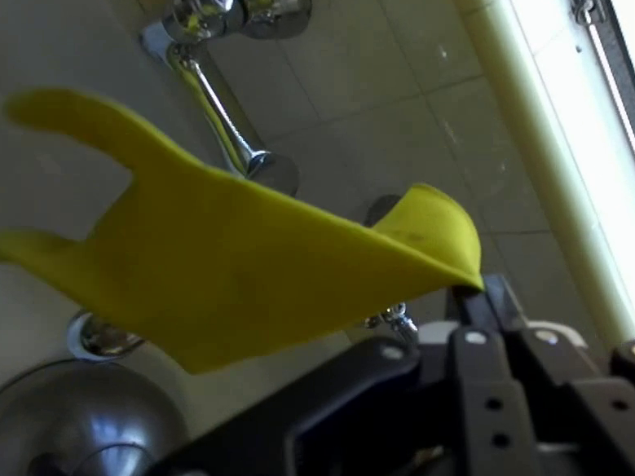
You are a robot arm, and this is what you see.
Question: What is the direct line distance between the surface at <229, 443> and the surface at <522, 81> in cm? Digits only.
Answer: 28.9

Question: What depth does the camera see the surface at <461, 261> at in cm? Digits only.
Answer: 15.6

Question: What's the front-to-back distance from the surface at <431, 97> to the surface at <628, 185>, relative to the camera in cm? Digits only.
Answer: 11.9

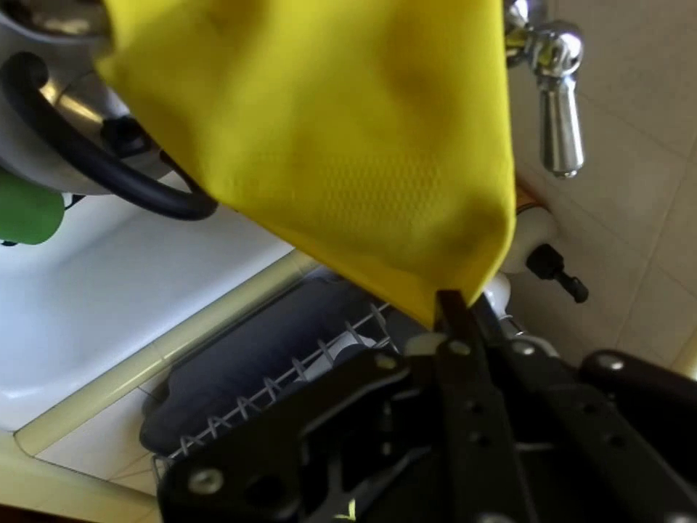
Question: What is the direct line distance between the surface at <344, 374> and the limp yellow glove at <332, 130> in cm? Digits only.
Answer: 7.7

Question: What depth does the camera see the limp yellow glove at <332, 130> at in cm? Digits only.
Answer: 15.8

Question: What's the front-to-back distance from the surface at <344, 374> to the surface at <126, 333>, relative to the camera in cm? Digits only.
Answer: 38.8

